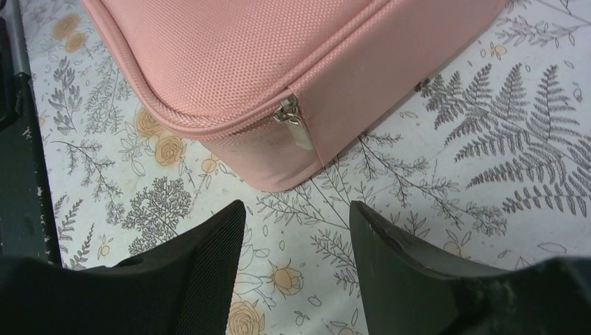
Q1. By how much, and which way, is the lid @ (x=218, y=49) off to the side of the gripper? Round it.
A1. To line the gripper up with the lid @ (x=218, y=49), it needs to move 0.03 m to the left.

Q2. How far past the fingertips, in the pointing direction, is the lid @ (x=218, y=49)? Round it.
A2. The approach depth from the fingertips to the lid @ (x=218, y=49) is about 0.04 m.

